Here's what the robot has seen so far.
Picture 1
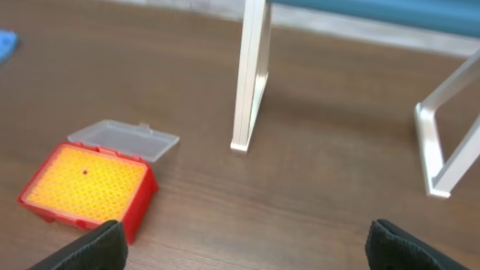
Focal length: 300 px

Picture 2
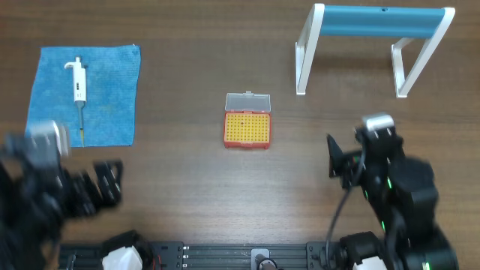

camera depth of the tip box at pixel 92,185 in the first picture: 348mm
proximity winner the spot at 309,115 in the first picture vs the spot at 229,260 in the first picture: the spot at 229,260 in the first picture
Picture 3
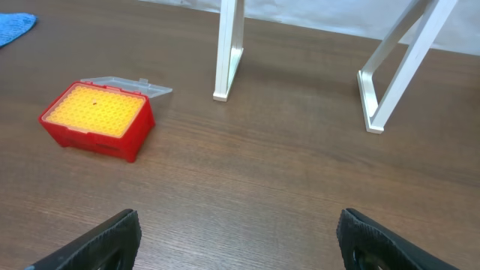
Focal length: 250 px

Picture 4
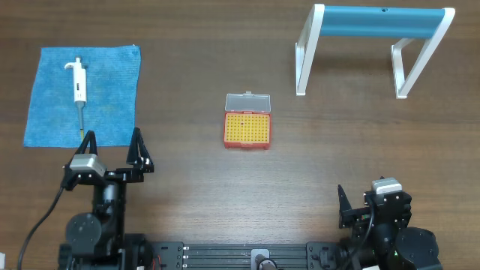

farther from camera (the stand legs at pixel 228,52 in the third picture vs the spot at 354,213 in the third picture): the stand legs at pixel 228,52 in the third picture
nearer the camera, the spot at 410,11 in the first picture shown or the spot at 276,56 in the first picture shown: the spot at 410,11 in the first picture shown
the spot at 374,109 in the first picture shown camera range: 509mm
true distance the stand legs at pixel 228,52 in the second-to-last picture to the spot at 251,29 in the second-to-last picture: 267mm
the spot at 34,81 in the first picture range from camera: 523mm
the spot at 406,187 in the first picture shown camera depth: 422mm
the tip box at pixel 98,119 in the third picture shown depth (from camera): 337mm
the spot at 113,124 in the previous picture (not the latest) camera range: 334mm
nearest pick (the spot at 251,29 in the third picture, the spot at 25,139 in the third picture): the spot at 25,139 in the third picture
